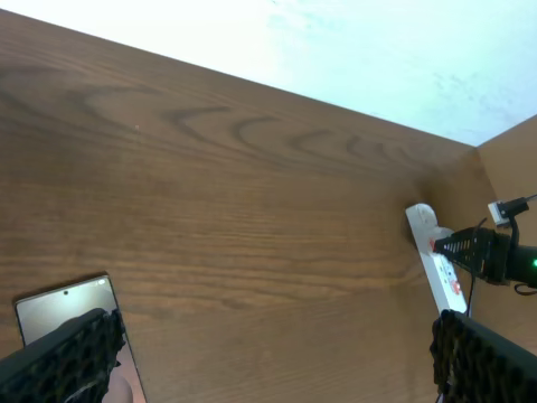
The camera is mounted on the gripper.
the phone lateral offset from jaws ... Left: 20 cm.
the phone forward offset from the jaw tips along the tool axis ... 17 cm.
